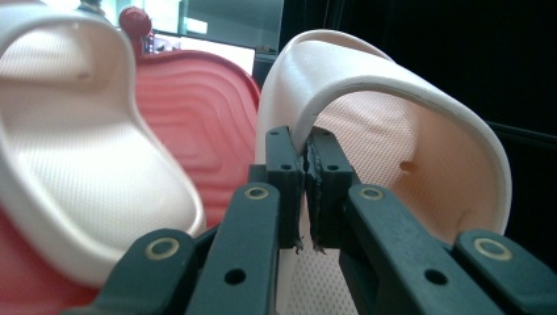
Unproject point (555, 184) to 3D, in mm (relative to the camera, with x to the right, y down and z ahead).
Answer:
(829, 80, 850)

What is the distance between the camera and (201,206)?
19.0cm

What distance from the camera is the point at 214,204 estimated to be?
23.1 centimetres

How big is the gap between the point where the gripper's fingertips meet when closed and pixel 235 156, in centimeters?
17.6

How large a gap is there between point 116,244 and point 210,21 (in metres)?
2.517

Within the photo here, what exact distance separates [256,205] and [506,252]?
5.3 cm

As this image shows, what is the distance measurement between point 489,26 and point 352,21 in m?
0.570

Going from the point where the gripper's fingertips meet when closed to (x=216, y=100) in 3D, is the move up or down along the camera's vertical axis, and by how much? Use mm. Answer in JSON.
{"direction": "up", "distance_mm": 61}

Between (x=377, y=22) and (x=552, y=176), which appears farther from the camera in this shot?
(x=377, y=22)

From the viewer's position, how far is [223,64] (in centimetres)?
37.1

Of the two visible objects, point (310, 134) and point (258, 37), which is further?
point (258, 37)

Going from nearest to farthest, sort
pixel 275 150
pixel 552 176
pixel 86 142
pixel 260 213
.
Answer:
pixel 260 213 < pixel 275 150 < pixel 86 142 < pixel 552 176

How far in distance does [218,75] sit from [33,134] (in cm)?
21.7

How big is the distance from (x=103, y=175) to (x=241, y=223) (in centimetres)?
14.6

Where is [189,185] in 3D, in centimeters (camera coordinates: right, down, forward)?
(-6.2, 1.9, 19.8)

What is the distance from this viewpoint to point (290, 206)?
0.085 meters

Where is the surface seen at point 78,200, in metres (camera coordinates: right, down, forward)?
(-0.109, 0.023, 0.154)

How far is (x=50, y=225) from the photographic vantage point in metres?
0.139

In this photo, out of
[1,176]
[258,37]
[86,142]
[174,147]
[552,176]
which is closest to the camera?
[1,176]

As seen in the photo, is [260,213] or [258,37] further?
[258,37]

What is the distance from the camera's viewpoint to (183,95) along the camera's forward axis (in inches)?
12.12

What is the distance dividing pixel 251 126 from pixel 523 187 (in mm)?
1009

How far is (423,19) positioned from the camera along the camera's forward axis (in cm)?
108.1

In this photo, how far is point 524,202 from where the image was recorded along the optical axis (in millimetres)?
910

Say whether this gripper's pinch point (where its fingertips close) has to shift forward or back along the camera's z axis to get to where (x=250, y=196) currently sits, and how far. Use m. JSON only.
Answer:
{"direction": "back", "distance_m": 0.033}

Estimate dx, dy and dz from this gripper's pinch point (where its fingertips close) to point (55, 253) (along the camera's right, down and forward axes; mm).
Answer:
(-113, 52, 30)

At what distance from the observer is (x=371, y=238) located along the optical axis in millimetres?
62
